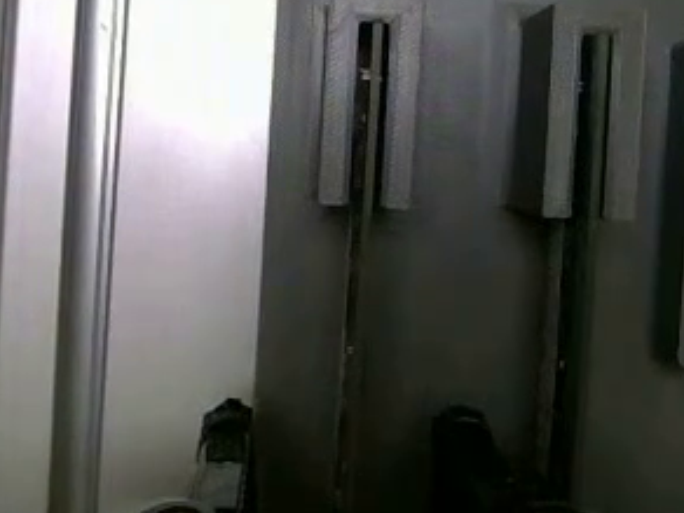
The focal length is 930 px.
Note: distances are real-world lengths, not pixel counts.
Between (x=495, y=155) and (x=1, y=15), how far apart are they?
0.099 meters

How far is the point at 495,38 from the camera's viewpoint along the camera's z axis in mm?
168

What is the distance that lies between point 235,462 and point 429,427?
0.050m

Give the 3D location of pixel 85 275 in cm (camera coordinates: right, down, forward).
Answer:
(-5.1, 0.4, 18.0)

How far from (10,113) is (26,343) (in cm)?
4.5

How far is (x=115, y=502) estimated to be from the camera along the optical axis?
0.592 ft

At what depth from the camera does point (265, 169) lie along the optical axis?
17.5 cm

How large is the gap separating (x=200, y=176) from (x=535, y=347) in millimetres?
70

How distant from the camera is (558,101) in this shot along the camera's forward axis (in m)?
0.149

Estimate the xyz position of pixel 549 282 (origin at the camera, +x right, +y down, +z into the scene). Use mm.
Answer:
(37, 4, 172)

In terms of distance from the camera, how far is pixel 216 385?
179 millimetres

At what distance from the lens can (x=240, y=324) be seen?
17.8 centimetres

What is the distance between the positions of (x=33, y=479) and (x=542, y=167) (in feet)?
0.373

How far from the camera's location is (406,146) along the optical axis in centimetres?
14.9

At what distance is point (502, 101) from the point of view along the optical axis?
16.9 cm

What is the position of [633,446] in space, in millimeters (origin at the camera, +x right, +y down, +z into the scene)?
(53, 34, 178)

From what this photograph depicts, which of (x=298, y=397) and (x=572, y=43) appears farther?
(x=298, y=397)

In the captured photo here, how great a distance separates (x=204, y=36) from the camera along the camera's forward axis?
0.172 metres

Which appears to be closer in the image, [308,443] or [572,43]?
[572,43]

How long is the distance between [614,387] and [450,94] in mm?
62

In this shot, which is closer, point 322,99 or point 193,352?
point 322,99
